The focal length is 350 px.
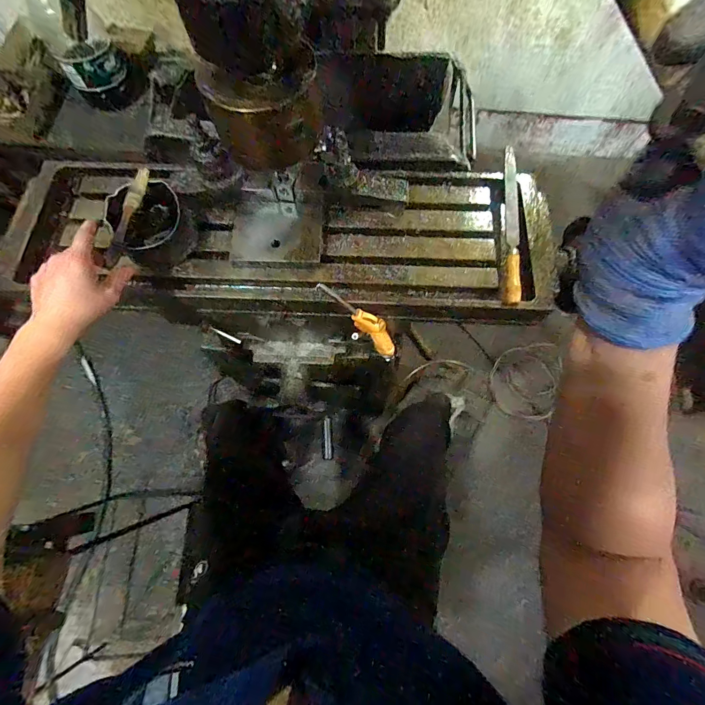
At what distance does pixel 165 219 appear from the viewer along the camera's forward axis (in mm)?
507

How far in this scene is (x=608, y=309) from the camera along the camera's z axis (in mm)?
171

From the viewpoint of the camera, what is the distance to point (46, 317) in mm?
365

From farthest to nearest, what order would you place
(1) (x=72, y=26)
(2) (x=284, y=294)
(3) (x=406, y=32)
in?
1. (3) (x=406, y=32)
2. (2) (x=284, y=294)
3. (1) (x=72, y=26)

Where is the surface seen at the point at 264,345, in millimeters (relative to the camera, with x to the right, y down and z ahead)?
(-163, -14, 651)

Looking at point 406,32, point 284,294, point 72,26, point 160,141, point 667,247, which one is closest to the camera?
point 667,247

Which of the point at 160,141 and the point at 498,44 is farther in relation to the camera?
the point at 498,44

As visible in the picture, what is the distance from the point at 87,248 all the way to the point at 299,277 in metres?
0.25

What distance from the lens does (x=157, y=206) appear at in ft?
1.63

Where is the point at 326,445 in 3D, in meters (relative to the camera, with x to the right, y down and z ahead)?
(-0.049, 0.175, 0.659)

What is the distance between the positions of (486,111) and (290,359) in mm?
1547

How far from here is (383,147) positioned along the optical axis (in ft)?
1.80

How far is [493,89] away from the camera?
145.4cm

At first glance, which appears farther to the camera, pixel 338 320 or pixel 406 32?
pixel 406 32

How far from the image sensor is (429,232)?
1.734ft

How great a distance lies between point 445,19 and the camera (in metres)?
1.23

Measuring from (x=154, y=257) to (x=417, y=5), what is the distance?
4.556 feet

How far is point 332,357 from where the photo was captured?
0.65 meters

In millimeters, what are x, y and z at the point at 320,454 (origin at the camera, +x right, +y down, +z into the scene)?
(-61, 192, 661)

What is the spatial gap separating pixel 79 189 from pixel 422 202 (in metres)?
0.55

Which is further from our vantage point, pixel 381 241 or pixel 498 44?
pixel 498 44

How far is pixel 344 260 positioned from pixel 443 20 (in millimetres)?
1309

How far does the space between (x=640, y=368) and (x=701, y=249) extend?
79mm
